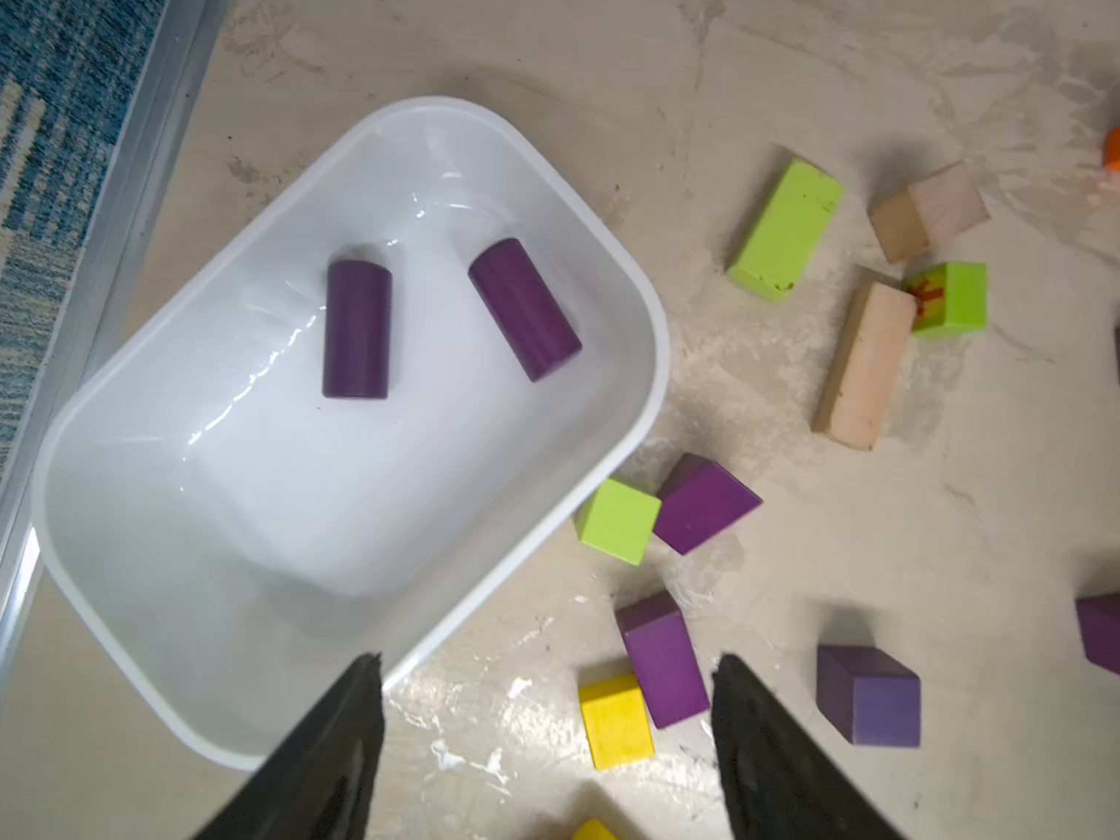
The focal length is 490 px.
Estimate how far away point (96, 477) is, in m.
0.203
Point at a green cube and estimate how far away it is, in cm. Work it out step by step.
Pixel: (791, 223)
Edges: (759, 216), (814, 247)
Apparent span = sqrt((814 - 759)^2 + (247 - 216)^2) = 63 px
Real span ≈ 3.1 cm
Depth = focal length * real span / apparent span = 490 * 3.1 / 63 = 24.1 cm
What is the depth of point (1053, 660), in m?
0.248
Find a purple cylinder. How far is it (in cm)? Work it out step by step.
Pixel: (522, 304)
Edges: (488, 249), (559, 367)
Apparent span = sqrt((559 - 488)^2 + (367 - 249)^2) = 138 px
Real span ≈ 6.0 cm
Depth = focal length * real span / apparent span = 490 * 6.0 / 138 = 21.3 cm
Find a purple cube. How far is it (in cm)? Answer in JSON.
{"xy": [870, 690], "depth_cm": 21.9}
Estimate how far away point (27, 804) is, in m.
0.247
